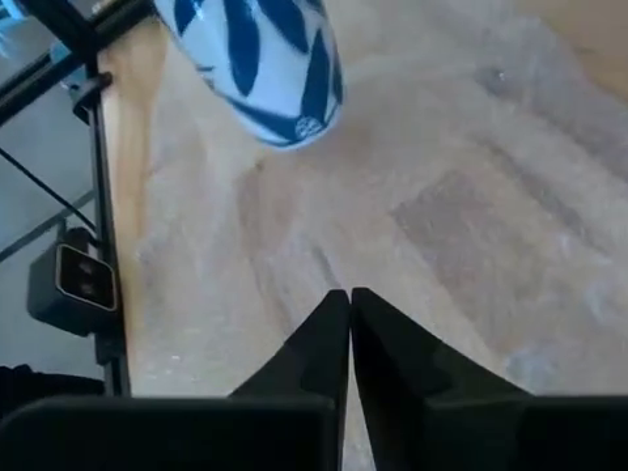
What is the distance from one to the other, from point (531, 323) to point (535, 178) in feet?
0.250

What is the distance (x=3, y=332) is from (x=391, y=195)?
1.891m

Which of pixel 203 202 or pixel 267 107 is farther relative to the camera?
pixel 203 202

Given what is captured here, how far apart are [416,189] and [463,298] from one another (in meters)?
0.071

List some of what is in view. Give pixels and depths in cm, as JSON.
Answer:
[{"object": "mug", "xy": [258, 59], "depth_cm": 21.1}]

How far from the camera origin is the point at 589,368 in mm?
165

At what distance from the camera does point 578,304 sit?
6.98 inches

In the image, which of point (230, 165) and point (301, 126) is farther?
point (230, 165)

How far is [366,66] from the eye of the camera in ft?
1.032

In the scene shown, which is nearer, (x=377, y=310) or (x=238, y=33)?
(x=377, y=310)

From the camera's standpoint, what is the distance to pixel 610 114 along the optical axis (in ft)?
0.703

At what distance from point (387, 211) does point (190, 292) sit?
13.6 cm

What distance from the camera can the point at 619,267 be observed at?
0.178 meters

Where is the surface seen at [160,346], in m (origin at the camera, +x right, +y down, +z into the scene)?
(-0.095, 0.068, 0.262)

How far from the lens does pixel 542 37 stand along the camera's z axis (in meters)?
0.258

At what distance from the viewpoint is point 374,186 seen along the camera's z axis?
0.254 meters

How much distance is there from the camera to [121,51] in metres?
0.542

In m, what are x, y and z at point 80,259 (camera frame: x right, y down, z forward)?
(-0.155, 0.016, 0.281)
